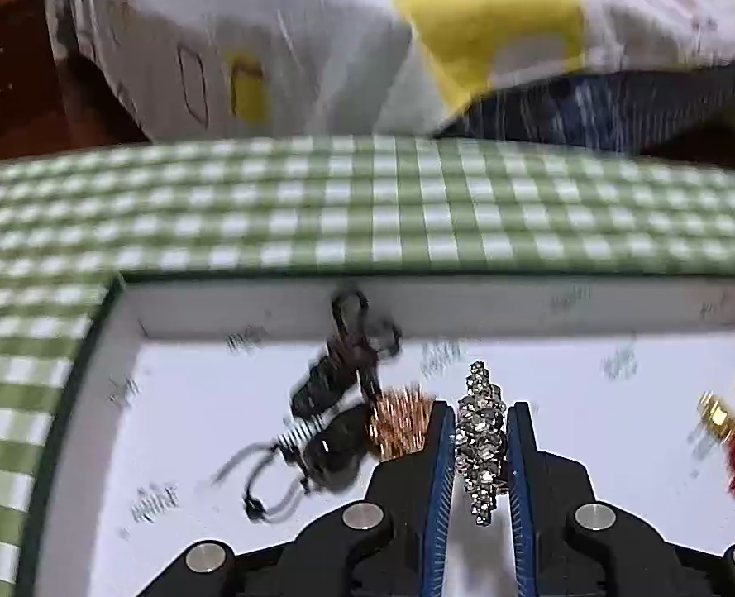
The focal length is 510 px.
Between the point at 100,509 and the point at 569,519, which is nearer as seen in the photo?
the point at 569,519

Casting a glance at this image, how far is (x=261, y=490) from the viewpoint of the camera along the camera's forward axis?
0.16 m

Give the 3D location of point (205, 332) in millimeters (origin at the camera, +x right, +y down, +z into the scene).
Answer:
(-66, 14, 198)

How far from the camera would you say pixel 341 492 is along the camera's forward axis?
6.17 inches

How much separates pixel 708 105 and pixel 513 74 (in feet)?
2.25

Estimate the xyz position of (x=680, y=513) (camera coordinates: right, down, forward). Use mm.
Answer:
(103, 76, 139)

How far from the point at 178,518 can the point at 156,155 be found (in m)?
0.28

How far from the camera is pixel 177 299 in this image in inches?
7.42

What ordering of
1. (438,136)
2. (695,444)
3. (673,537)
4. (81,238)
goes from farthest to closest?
(438,136) → (81,238) → (695,444) → (673,537)

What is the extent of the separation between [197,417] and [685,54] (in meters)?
0.76

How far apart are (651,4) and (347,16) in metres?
0.52

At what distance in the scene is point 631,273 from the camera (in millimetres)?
179

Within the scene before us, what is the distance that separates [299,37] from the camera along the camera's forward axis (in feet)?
1.32

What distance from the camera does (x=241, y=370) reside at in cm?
19.1

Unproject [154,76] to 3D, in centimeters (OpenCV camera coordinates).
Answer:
(-39.3, -37.6, 78.1)

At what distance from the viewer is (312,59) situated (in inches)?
15.64

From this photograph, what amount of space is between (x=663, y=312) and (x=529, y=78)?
0.30 m

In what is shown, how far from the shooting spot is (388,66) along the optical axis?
1.091ft

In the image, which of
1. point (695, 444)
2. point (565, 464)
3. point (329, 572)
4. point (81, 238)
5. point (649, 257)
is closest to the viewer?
point (329, 572)

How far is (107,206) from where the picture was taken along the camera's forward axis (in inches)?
11.91

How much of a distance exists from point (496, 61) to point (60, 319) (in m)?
0.36

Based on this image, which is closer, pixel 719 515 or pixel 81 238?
pixel 719 515

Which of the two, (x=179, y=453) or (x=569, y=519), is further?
(x=179, y=453)
